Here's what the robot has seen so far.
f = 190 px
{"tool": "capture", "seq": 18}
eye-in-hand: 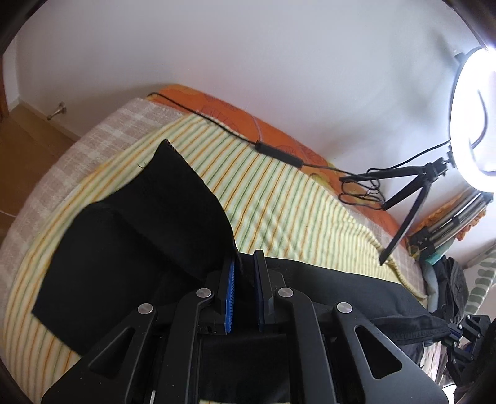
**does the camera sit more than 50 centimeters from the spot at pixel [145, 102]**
No.

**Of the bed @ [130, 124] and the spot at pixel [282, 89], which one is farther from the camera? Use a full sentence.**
Of the spot at pixel [282, 89] and the bed @ [130, 124], the camera is farther from the spot at pixel [282, 89].

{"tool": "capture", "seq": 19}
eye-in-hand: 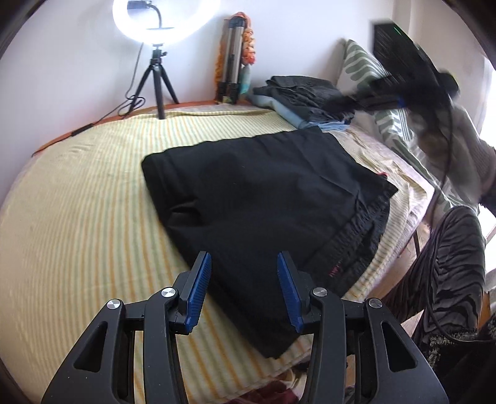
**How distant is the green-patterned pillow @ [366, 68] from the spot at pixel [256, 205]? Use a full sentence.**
The vector from the spot at pixel [256, 205] to the green-patterned pillow @ [366, 68] has a length of 83.8 centimeters.

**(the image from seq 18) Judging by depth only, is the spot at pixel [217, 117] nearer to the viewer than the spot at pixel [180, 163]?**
No.

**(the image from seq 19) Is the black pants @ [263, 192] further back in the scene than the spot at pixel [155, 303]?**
Yes.

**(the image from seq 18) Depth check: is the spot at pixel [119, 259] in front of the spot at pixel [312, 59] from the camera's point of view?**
Yes.

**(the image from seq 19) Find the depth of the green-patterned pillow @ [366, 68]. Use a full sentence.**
The camera sees the green-patterned pillow @ [366, 68] at a depth of 52.9 centimeters.

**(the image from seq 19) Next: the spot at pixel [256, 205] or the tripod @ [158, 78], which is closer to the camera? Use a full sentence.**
Between the spot at pixel [256, 205] and the tripod @ [158, 78], the lens is nearest to the spot at pixel [256, 205].

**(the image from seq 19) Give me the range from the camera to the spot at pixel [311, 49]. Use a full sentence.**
The estimated depth of the spot at pixel [311, 49] from the camera is 53.3 centimeters.

